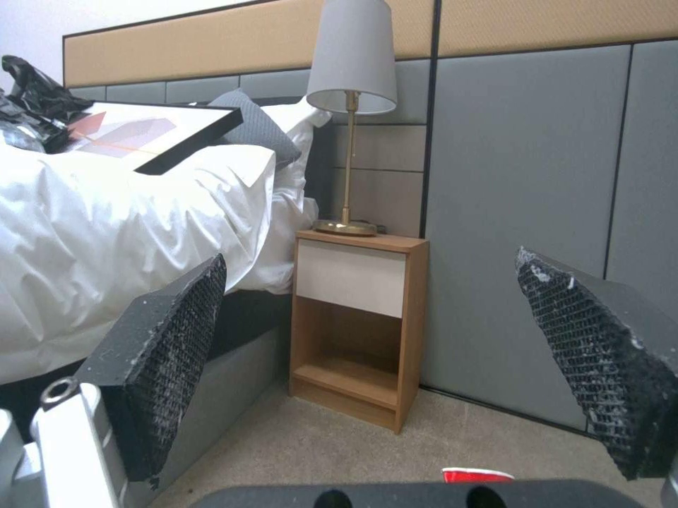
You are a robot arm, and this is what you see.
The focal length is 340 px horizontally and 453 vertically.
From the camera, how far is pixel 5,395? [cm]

50.7

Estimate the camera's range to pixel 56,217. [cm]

54.3

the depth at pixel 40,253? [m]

0.512

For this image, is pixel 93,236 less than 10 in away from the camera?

no

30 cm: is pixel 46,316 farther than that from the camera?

yes

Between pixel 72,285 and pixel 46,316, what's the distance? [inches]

2.0

